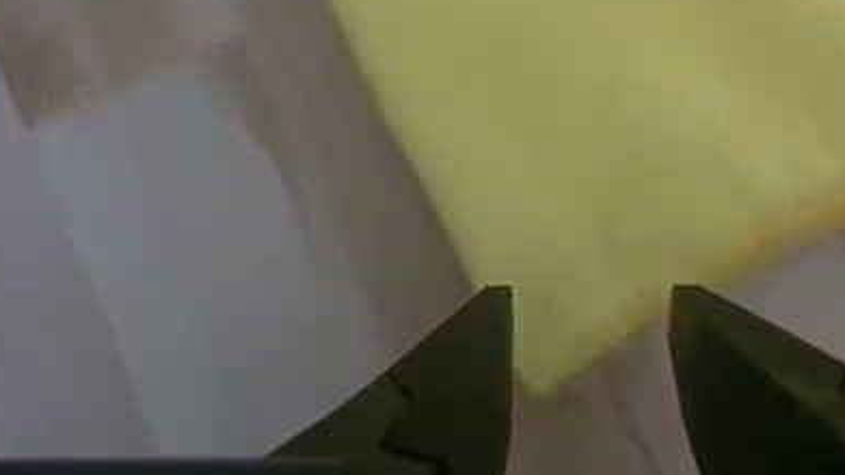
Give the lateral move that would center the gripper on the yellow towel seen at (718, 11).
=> Right 2.7 cm
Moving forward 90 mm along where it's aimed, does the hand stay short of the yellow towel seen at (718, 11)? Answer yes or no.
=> No
